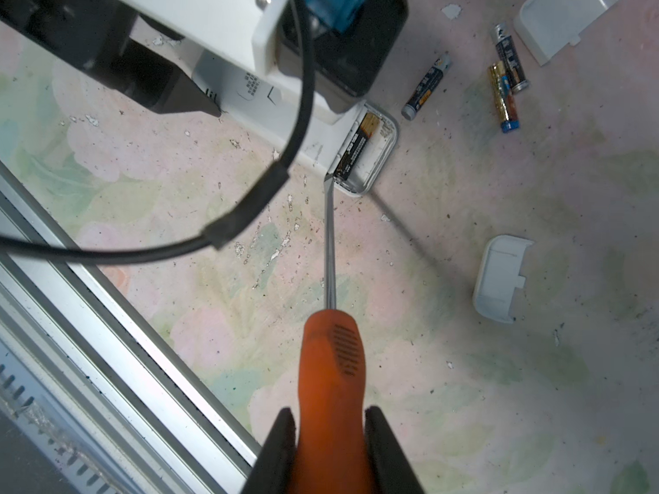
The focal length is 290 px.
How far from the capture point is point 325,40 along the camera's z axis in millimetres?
85

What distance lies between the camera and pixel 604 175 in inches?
8.24

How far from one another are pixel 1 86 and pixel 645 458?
1.799 feet

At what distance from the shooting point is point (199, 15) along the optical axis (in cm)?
9.3

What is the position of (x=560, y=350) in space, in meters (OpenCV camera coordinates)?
(0.170, 0.072, 0.217)

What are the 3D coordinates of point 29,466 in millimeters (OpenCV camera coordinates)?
(-245, 167, 231)

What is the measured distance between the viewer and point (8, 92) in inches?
8.55

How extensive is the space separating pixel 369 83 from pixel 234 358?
204 mm

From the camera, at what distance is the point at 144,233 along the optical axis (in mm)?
220

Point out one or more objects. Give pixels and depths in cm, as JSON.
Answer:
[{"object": "seated battery", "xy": [357, 146], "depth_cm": 19.9}, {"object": "orange-handled screwdriver", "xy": [331, 370], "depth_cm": 8.3}, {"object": "metal rail", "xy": [83, 289], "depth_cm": 22.5}]

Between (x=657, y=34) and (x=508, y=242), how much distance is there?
0.160 meters

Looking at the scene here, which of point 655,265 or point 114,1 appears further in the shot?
point 655,265

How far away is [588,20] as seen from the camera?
202 mm

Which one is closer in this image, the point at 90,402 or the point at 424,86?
the point at 424,86

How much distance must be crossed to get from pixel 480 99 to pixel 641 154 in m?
0.117

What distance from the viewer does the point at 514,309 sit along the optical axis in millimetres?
216

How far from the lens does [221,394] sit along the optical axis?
0.742 ft

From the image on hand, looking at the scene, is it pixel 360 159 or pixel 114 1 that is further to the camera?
pixel 360 159
